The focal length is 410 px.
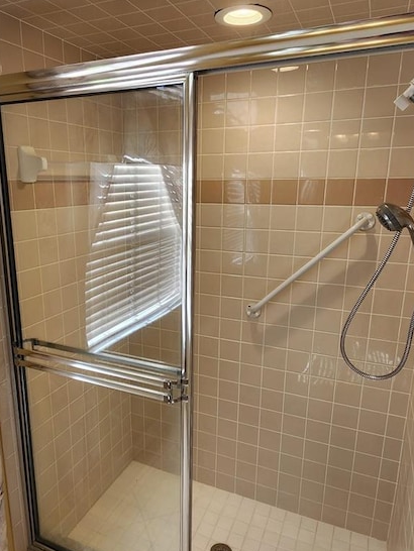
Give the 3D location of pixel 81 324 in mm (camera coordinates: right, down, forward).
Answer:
(-510, 200, 1625)

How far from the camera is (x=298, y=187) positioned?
1.83 metres

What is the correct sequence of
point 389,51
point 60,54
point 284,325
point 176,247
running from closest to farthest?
point 389,51, point 176,247, point 60,54, point 284,325

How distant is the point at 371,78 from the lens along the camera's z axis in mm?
1677

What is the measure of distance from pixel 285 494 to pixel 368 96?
1.87m

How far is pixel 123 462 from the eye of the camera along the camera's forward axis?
183cm

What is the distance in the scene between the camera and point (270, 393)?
2.04 meters

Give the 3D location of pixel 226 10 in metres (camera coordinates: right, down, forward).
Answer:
(0.06, -0.88, 1.42)

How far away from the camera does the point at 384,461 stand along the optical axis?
191 cm

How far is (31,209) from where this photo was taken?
1480mm

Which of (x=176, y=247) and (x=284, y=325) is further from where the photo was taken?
(x=284, y=325)

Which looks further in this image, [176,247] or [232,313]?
[232,313]

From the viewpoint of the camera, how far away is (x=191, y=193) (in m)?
1.19

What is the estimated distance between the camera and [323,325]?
190cm

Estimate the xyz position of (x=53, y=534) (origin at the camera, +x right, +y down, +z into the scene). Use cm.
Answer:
(-66, 111, 169)

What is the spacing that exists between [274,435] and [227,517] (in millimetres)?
479

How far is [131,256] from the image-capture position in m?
1.64

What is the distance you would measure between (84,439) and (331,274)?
1296 millimetres

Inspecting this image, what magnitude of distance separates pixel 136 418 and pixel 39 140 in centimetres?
114

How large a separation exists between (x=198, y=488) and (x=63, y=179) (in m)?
1.75

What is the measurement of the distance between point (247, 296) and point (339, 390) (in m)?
0.58

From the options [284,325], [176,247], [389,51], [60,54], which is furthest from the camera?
[284,325]

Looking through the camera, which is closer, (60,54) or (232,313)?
(60,54)
